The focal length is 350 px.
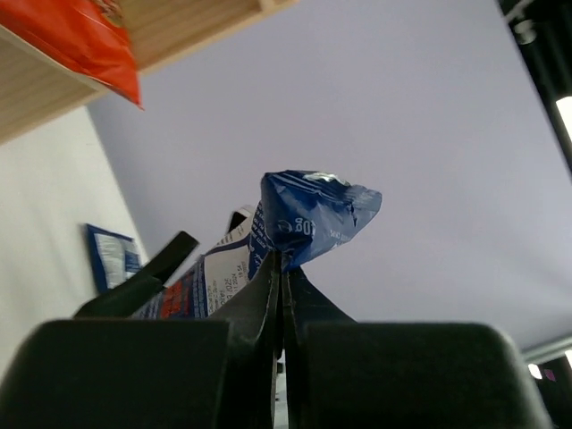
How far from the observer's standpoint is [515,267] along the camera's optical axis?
78.3 cm

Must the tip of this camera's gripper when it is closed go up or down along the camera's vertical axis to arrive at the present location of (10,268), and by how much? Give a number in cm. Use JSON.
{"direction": "down", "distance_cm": 4.4}

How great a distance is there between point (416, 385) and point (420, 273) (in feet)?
2.74

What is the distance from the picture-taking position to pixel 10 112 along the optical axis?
1.362 feet

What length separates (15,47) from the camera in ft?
1.34

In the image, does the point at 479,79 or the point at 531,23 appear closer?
the point at 479,79

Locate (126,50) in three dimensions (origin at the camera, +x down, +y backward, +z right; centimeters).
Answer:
(-17.8, -36.8, -17.2)

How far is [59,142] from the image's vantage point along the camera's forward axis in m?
0.63

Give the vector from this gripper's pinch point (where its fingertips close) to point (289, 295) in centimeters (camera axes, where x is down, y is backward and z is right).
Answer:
(0.2, 5.2, 0.2)

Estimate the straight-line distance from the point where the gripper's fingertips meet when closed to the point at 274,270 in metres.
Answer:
0.03

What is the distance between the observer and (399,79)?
2.604ft

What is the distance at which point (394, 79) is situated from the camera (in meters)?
0.80

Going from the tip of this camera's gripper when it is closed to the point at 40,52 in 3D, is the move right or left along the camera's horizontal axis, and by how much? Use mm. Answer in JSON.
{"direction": "left", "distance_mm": 198}

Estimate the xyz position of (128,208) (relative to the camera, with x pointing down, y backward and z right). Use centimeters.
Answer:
(-2.1, -81.7, -37.5)

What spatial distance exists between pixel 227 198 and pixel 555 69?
95.40 inches

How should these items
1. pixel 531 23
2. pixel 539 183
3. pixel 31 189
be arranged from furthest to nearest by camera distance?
pixel 531 23, pixel 539 183, pixel 31 189

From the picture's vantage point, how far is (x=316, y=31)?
0.81 m

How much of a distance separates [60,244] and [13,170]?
124 mm

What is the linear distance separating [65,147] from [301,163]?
478mm

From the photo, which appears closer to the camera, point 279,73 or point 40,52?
point 40,52

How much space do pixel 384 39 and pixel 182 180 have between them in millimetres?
576

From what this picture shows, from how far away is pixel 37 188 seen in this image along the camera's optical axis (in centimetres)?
53.3

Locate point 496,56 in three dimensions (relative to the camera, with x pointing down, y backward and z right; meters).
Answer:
(-0.363, -0.776, 0.471)

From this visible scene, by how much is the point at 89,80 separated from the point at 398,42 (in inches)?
26.61

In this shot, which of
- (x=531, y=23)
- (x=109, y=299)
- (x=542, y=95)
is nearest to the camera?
(x=109, y=299)

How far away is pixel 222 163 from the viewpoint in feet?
2.72

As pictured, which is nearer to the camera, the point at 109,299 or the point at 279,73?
the point at 109,299
